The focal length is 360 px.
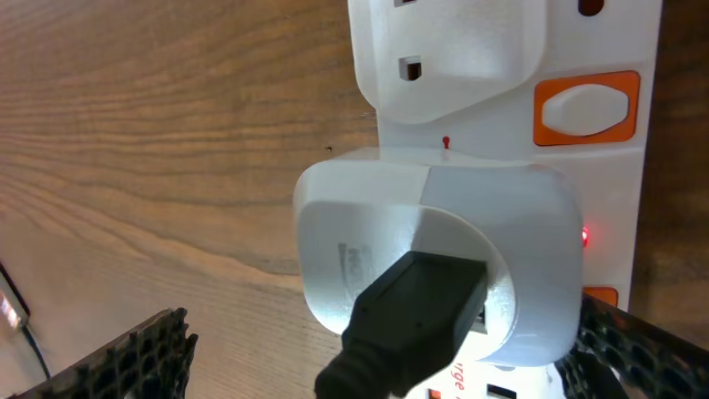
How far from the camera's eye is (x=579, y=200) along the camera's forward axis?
8.8 centimetres

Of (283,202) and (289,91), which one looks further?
(283,202)

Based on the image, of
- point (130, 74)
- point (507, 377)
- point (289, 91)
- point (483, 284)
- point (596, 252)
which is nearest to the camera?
point (483, 284)

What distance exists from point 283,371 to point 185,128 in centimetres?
15.1

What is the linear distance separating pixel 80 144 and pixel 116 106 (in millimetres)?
66

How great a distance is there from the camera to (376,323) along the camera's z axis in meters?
0.052

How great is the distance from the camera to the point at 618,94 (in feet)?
0.263

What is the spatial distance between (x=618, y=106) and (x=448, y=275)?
0.058m

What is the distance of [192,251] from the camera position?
22.3 centimetres

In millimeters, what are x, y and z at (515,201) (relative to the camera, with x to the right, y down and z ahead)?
(31, 1, 69)

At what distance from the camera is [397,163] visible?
0.082 metres

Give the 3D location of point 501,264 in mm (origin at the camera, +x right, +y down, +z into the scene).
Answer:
(28, 12, 67)

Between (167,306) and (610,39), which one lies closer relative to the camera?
(610,39)

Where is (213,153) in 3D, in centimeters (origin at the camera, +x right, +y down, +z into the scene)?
(-7.2, -2.3, 18.7)

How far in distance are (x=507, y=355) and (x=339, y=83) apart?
4.19 inches

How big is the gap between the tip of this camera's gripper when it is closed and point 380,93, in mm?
65

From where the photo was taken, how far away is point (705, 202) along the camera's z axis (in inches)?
3.73

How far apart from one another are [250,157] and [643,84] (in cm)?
14.8

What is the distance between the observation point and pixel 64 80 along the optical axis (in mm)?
239

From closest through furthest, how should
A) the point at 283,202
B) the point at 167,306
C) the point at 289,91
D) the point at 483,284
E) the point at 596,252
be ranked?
the point at 483,284, the point at 596,252, the point at 289,91, the point at 283,202, the point at 167,306

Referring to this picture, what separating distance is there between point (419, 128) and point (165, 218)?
0.625 feet

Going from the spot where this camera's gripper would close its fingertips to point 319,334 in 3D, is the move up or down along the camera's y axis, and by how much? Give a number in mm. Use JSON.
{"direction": "down", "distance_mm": 36}

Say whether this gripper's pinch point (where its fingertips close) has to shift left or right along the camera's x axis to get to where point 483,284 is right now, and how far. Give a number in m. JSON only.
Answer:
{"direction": "right", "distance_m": 0.024}

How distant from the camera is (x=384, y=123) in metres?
0.105

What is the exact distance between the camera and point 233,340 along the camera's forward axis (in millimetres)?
232

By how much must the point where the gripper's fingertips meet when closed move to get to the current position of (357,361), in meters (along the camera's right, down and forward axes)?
(0.001, -0.014, -0.049)

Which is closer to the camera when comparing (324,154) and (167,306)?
(324,154)
